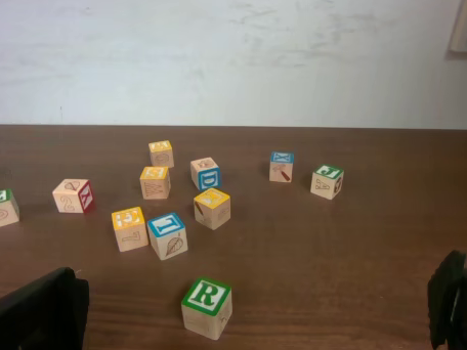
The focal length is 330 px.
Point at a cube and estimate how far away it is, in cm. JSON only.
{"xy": [211, 203], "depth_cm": 36.4}
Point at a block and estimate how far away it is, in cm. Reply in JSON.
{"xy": [207, 305], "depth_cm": 25.1}
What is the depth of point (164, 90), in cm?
59.2
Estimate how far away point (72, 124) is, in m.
0.63
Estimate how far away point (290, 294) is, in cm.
29.7
